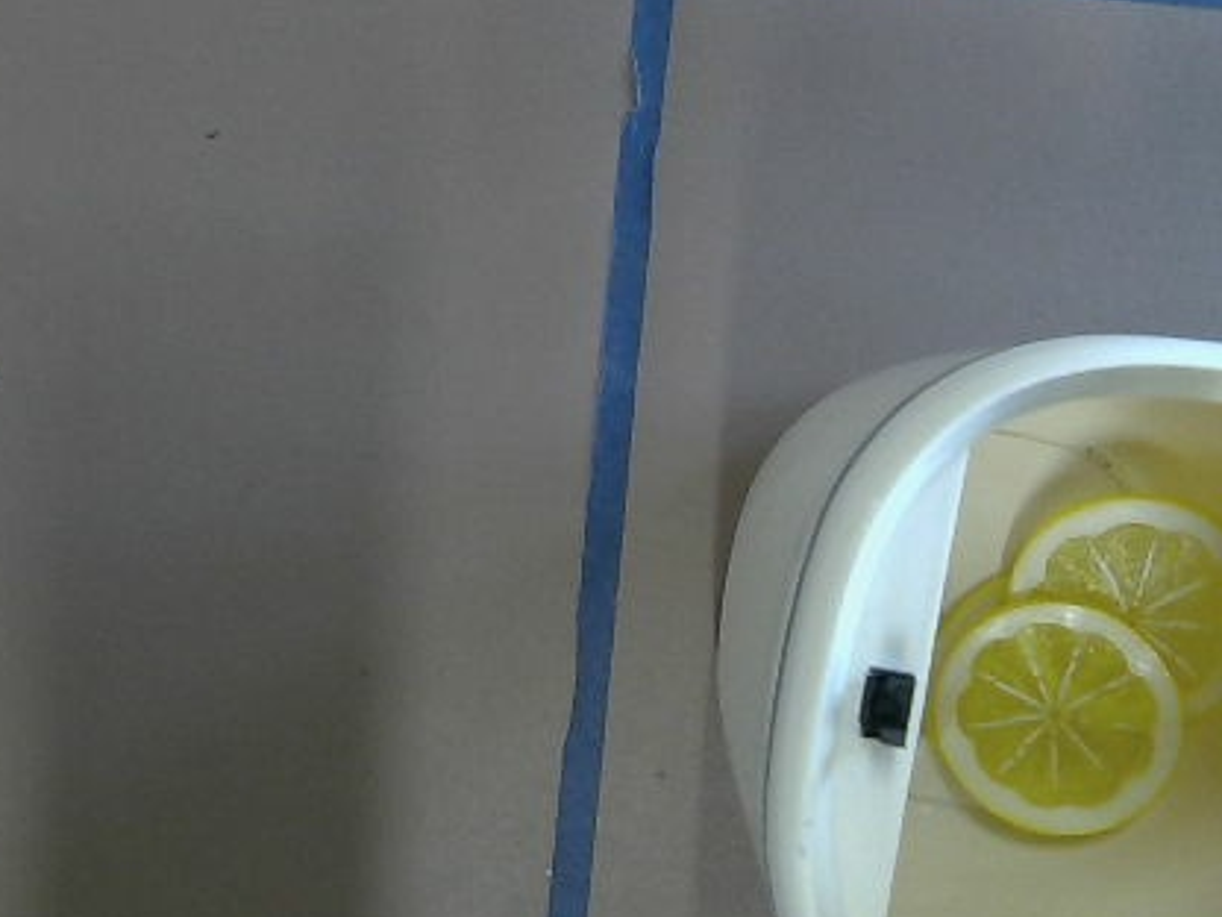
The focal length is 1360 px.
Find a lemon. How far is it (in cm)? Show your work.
Pixel: (1053, 700)
Edge pixels: (1005, 821), (1107, 616)
Apparent size = sqrt((1107 - 1005)^2 + (821 - 616)^2) = 229 px
True size: about 5.8 cm
Distance from the camera = focal length * true size / apparent size = 1360 * 5.8 / 229 = 34.4 cm
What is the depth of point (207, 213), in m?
0.35
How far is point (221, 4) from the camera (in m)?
0.35
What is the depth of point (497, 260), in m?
0.35
